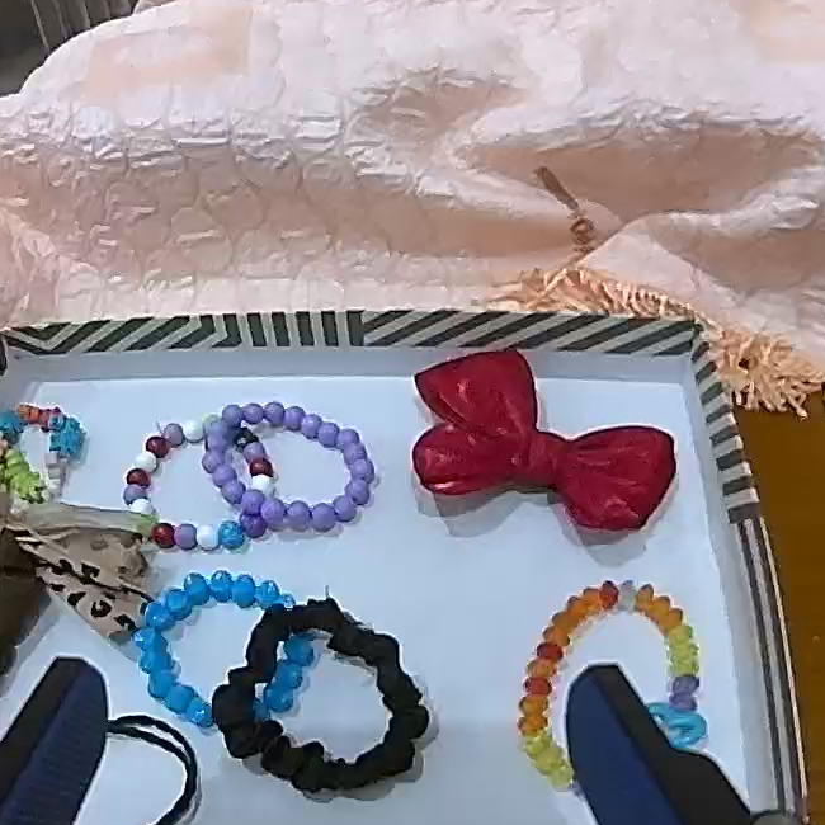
Which way in the image should the red bow be dragged so it ends up nearer the black scrunchie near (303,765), right or left?
=> left
Which direction should the red bow be nudged, right or left, to bring it sideways toward the black scrunchie in the picture?
=> left
If you read the image row by row starting at the bottom edge, which of the red bow or the black scrunchie comes up first?
=> the black scrunchie
